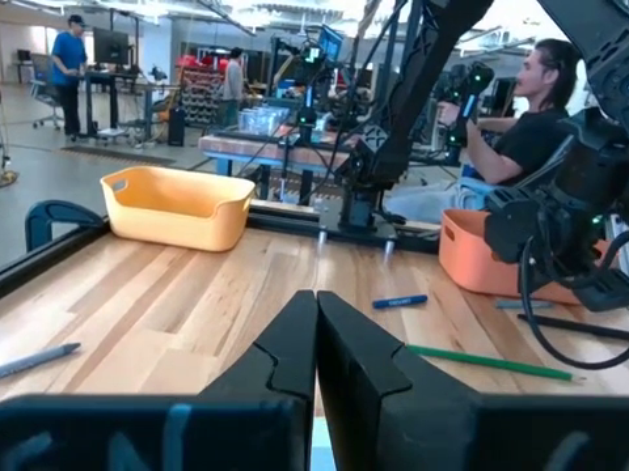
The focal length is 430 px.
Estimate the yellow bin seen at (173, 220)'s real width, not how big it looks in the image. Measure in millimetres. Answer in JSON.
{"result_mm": 197}
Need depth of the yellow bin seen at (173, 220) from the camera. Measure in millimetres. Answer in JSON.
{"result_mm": 574}
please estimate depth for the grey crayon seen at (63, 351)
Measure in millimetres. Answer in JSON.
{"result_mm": 346}
